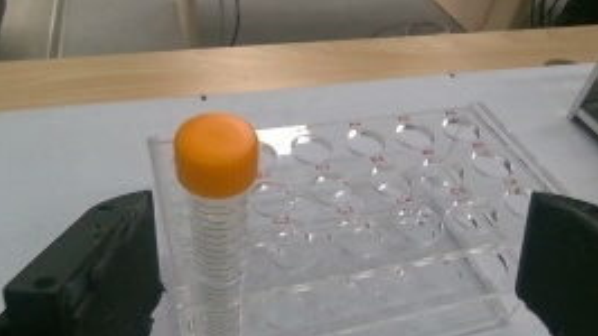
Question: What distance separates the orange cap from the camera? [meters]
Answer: ~0.117m

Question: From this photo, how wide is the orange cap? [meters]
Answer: ~0.019m

